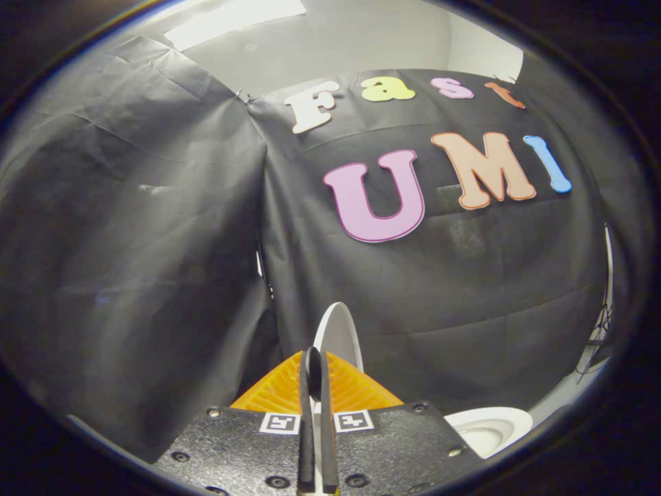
Q: Compare the depth of point (299,145) and point (239,246); which is closer to the camera? Tell me briefly.
A: Point (239,246).
Q: Compare the depth of point (423,140) and point (488,317); which is closer to the camera? Tell me briefly.
A: Point (488,317).
Q: Length of the straight line joining point (423,140) and point (477,286)? Tell me briefly.
A: Looks like 581 millimetres.
Q: How far does the camera sit from point (336,281)? Tell me briefly.
A: 655 millimetres, roughly.
Q: What is the distance between the camera and point (477,286)? Tell me briefly.
A: About 510 millimetres from the camera.
Q: Please report the distance between the lens and point (375,357). Tell me briefly.
A: Around 558 millimetres.
